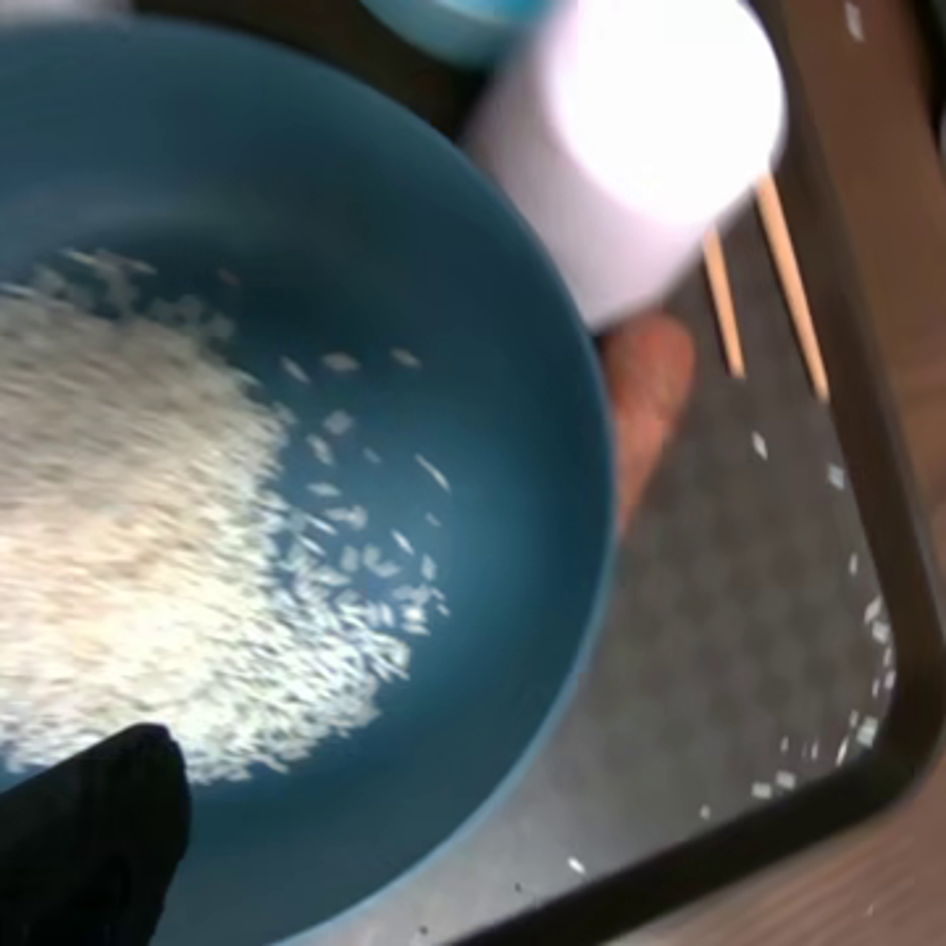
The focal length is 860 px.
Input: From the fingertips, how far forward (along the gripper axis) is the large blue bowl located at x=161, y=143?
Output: The large blue bowl located at x=161, y=143 is 152 mm ahead.
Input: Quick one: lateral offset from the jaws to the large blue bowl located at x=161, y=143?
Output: Approximately 103 mm left.
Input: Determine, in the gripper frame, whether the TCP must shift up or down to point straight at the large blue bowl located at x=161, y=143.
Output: In the gripper's frame, pointing straight at the large blue bowl located at x=161, y=143 requires the gripper to move up.
